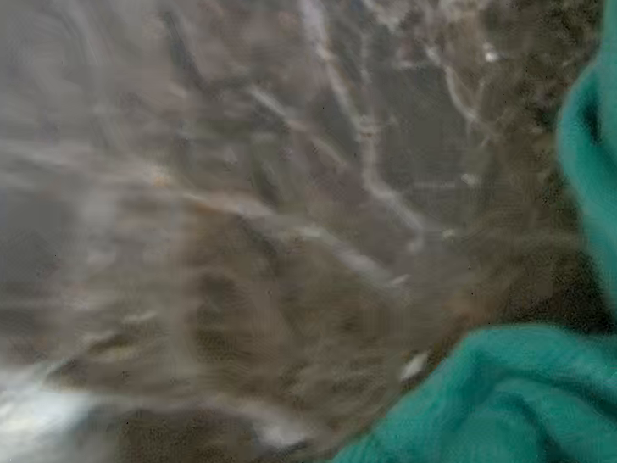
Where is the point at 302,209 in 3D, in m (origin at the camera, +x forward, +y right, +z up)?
(0.093, 0.000, 0.003)

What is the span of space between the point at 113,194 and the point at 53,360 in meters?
0.02

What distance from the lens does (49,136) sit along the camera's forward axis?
88 millimetres

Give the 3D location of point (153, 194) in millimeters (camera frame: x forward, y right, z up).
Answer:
(91, -20, 5)

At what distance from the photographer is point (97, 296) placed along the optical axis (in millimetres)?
93

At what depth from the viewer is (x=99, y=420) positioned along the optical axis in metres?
0.10

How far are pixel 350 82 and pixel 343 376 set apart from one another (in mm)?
46

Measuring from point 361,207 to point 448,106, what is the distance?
21mm

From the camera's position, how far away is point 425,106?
9.1cm

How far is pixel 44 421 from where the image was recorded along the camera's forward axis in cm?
9.6

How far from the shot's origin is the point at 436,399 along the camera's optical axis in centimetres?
9.7

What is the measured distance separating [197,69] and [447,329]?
0.06 metres

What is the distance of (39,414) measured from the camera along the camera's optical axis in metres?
0.10

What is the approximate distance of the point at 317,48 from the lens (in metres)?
0.09

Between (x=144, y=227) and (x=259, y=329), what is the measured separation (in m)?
0.02

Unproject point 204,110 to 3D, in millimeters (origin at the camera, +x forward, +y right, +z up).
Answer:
(89, -14, 16)

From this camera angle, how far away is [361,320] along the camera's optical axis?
0.10 meters
